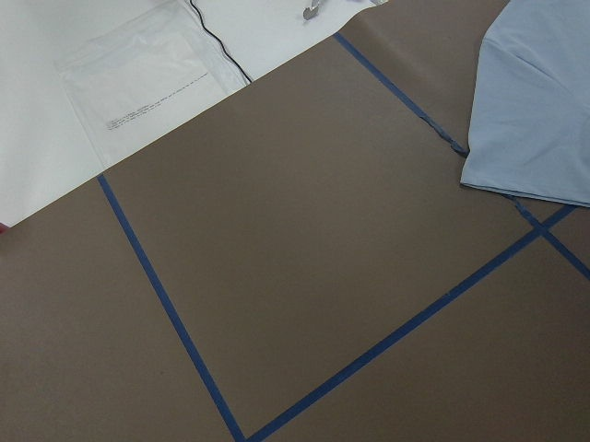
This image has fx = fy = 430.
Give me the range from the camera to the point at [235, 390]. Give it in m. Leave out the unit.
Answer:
0.457
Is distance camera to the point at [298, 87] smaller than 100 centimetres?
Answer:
Yes
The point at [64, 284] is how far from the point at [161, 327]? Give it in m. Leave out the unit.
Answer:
0.145
